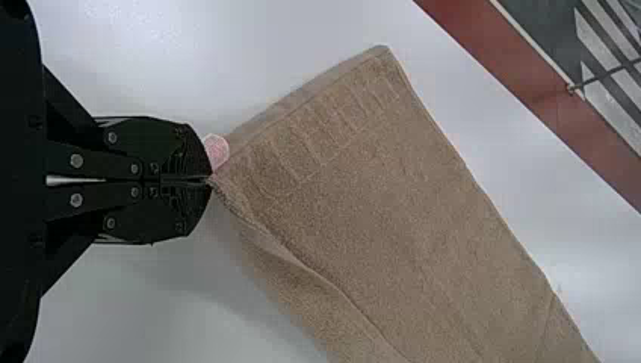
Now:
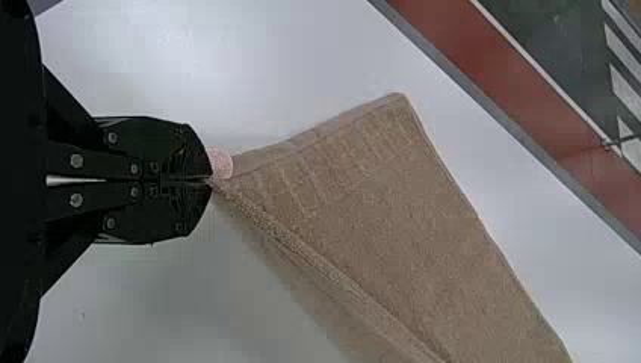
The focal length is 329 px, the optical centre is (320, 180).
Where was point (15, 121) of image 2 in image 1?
on the gripper
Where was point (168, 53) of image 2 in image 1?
out of view
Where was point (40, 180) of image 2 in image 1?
on the gripper
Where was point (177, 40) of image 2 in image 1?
out of view
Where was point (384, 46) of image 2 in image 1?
out of view
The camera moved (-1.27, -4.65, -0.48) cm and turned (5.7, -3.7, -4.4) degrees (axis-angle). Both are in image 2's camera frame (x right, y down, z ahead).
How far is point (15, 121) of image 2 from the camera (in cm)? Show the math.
Same point in image 1: it moves with the camera, so can't triangulate
Depth by eye ≈ 9.4 cm
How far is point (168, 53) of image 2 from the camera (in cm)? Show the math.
Same point in image 1: out of view, so can't triangulate
Depth by eye ≈ 28.1 cm
